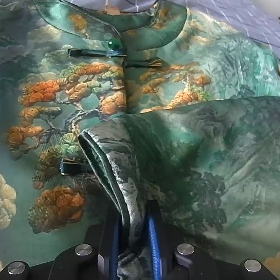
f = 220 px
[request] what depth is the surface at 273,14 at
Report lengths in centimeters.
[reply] Looks like 121.0 cm.
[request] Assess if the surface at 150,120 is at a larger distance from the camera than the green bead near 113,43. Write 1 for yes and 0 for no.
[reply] 0
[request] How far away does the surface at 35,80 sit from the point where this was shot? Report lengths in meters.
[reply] Looks like 0.133 m.
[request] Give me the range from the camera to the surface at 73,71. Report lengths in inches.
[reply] Estimated at 5.7 in.
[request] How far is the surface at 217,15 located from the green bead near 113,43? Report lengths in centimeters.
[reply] About 31.3 cm, straight-line.
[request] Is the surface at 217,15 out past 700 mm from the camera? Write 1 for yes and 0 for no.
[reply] 0
